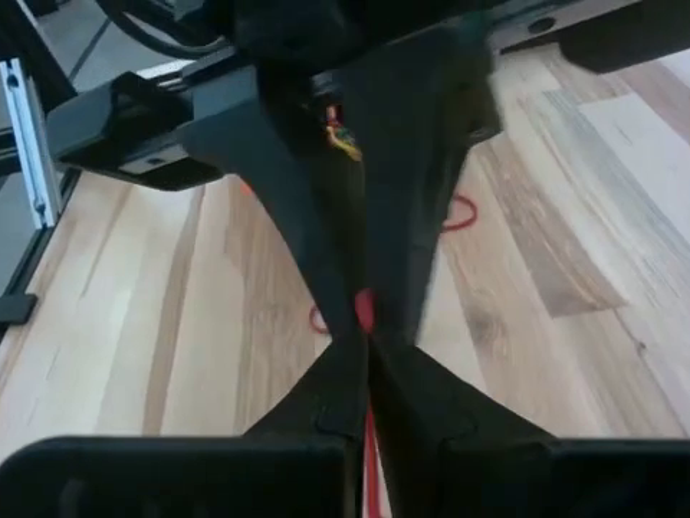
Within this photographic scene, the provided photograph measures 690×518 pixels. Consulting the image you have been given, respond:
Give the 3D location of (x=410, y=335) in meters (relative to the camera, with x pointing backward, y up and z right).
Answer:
(-0.116, -0.019, 0.016)

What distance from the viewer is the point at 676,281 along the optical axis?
0.845 ft

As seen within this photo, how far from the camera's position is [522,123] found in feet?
1.223

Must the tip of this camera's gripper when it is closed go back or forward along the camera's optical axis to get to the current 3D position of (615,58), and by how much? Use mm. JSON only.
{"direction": "forward", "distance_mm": 20}

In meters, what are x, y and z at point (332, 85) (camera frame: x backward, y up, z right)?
(-0.127, 0.047, -0.003)

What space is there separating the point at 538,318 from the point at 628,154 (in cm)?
15.3

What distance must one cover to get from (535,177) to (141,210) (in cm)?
31.4

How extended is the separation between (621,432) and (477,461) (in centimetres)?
20.5

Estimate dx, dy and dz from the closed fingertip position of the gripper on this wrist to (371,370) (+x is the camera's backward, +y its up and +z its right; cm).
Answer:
(2.0, -0.2, 0.0)

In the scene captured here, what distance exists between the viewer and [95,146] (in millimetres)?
133

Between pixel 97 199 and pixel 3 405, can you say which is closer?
pixel 3 405

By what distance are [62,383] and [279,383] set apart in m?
0.147

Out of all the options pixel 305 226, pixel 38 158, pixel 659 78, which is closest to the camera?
pixel 305 226

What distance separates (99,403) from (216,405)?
7.7 centimetres

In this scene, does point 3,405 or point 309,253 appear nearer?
point 309,253

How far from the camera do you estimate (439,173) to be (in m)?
0.118

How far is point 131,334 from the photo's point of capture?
304 mm

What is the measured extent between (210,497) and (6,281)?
1.385 feet

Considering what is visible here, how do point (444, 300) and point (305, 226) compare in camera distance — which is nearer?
point (305, 226)

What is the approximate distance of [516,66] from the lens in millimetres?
428

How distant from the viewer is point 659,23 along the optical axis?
0.123 metres

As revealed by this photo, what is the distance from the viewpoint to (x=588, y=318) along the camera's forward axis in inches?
9.95

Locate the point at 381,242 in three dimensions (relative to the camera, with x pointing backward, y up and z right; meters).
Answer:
(-0.112, 0.004, 0.009)

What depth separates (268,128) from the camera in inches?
4.48

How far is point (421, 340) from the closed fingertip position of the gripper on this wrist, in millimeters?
160

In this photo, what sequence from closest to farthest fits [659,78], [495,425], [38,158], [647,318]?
[495,425] → [647,318] → [659,78] → [38,158]

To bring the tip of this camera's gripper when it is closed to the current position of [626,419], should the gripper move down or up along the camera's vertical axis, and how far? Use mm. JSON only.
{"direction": "down", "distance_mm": 54}
